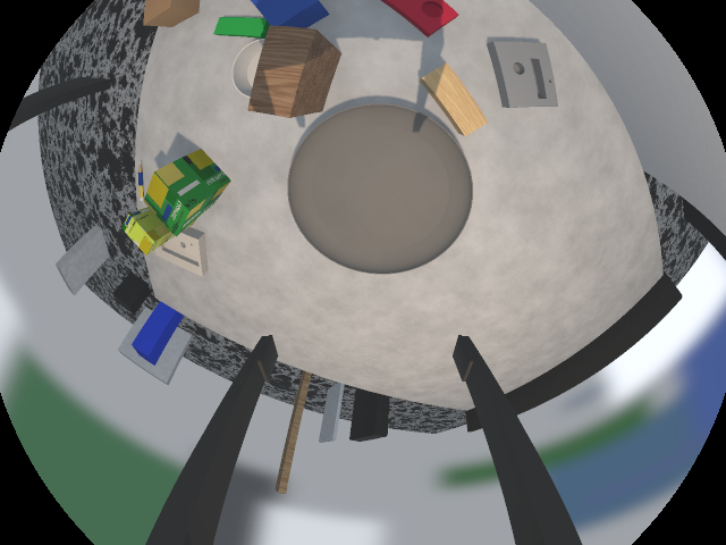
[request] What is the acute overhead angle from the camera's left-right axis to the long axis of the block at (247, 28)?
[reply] 23 deg
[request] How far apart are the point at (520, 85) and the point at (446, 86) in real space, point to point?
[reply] 9.3cm
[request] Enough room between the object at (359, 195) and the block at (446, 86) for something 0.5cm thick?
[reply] yes
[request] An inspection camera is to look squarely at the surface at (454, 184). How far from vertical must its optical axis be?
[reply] 25 deg
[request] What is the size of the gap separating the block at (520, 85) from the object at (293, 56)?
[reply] 16.9cm
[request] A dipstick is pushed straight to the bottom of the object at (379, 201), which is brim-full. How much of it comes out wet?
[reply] 2.2cm
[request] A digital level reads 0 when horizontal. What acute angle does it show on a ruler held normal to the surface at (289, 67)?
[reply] 90 deg
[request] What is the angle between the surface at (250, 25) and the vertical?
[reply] 90 deg
